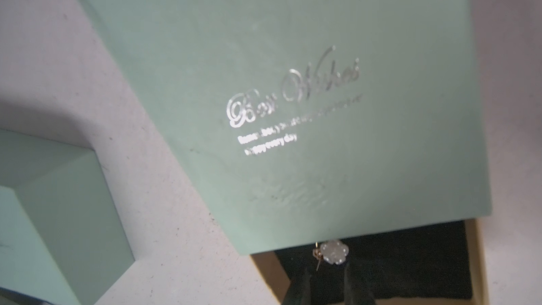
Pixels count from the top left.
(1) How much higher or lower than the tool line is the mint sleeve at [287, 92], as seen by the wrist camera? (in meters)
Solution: 0.071 up
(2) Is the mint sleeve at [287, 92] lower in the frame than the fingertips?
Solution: no
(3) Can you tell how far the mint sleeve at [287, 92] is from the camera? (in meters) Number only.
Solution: 0.066
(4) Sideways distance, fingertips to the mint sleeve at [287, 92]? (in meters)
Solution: 0.010 left
